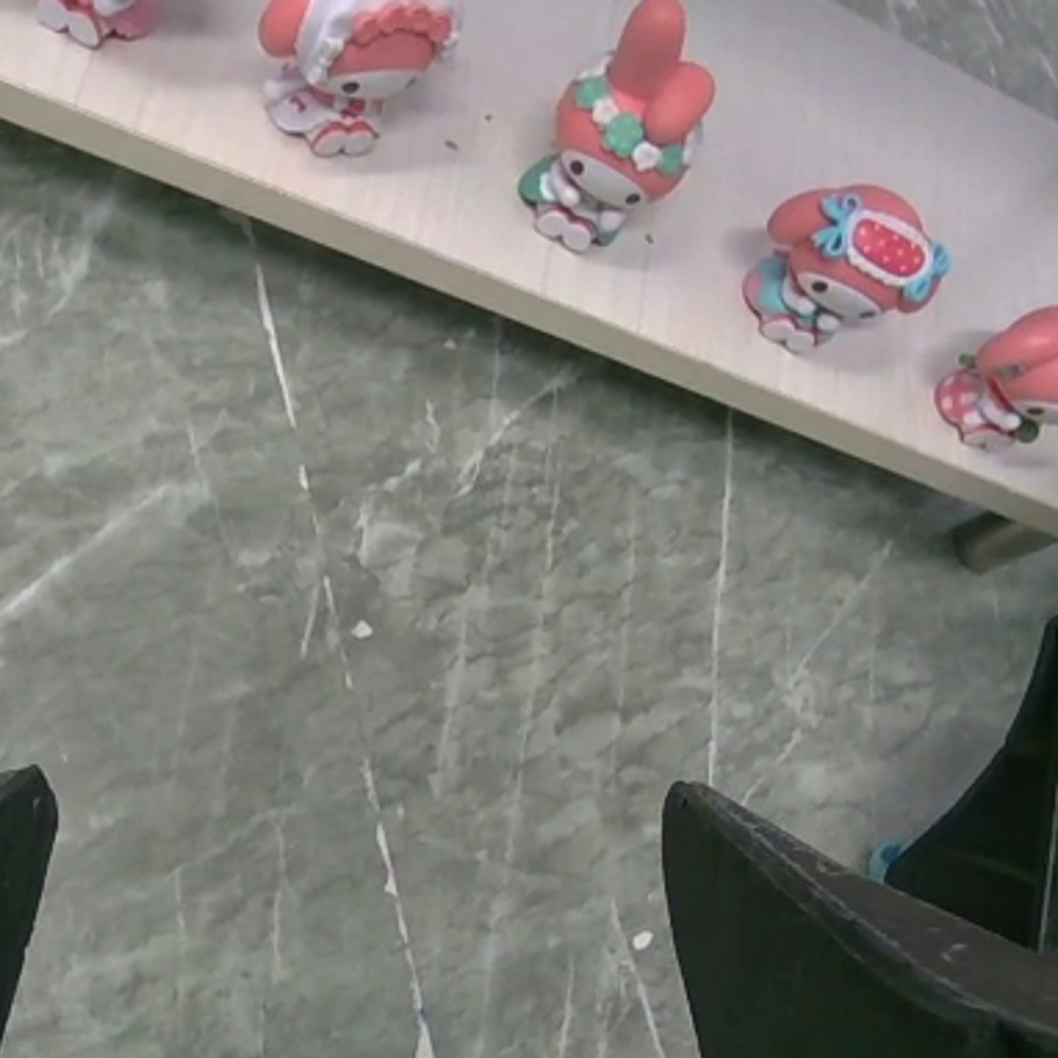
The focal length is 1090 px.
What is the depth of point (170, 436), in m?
0.361
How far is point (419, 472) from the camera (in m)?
0.390
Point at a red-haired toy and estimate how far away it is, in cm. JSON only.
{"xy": [630, 112], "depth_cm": 30.5}
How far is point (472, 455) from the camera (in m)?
0.399
